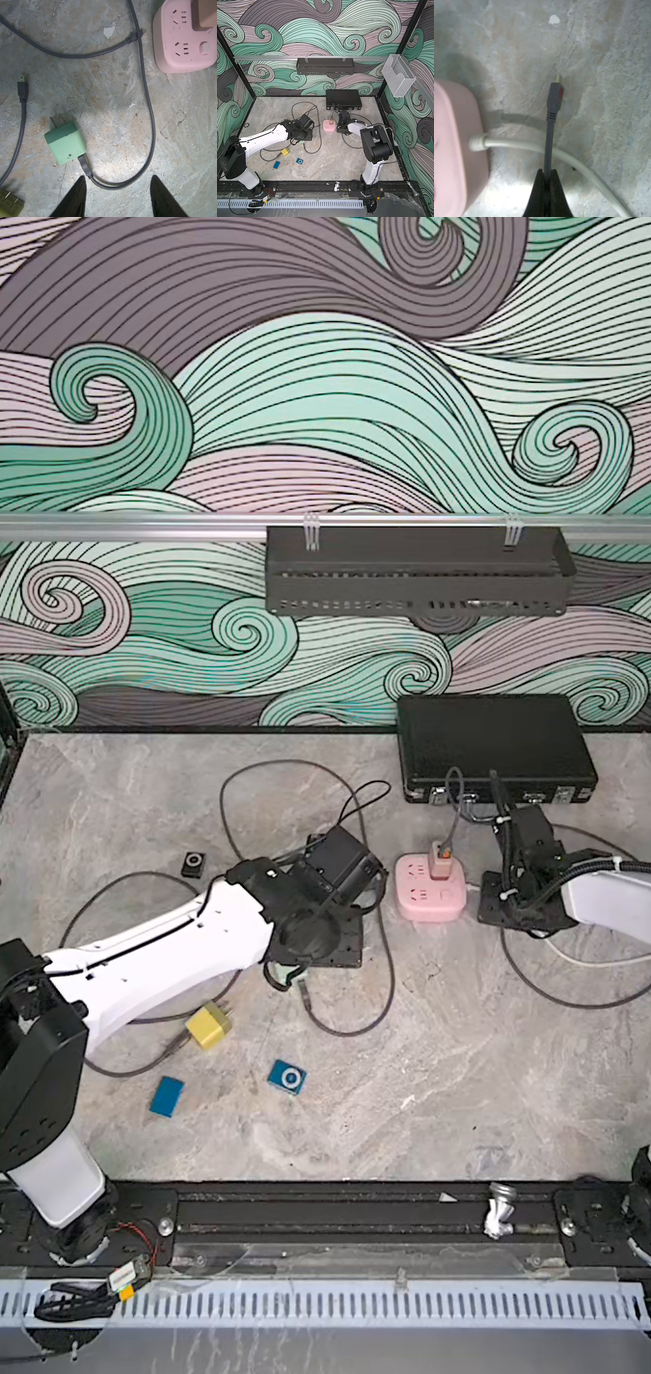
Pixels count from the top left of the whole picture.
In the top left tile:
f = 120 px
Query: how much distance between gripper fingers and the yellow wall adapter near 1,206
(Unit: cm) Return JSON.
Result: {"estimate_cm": 17.4}
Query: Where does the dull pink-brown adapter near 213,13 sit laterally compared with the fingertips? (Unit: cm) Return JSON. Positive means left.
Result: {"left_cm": -11.7}
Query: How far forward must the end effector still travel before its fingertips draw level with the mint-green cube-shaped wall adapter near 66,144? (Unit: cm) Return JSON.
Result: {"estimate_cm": 6.2}
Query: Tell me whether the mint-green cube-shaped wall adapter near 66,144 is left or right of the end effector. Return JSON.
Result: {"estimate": "left"}
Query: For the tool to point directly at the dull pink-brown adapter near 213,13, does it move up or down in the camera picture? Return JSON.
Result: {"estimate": "up"}
